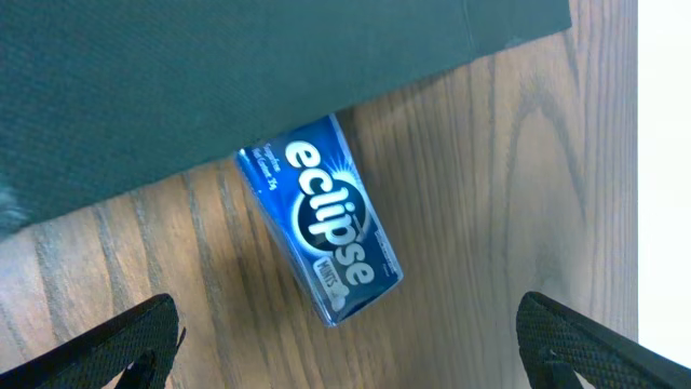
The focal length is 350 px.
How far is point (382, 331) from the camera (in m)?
0.18
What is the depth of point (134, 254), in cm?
12.5
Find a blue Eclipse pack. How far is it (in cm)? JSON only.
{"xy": [298, 166], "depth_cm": 12.2}
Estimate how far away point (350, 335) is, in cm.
17.1
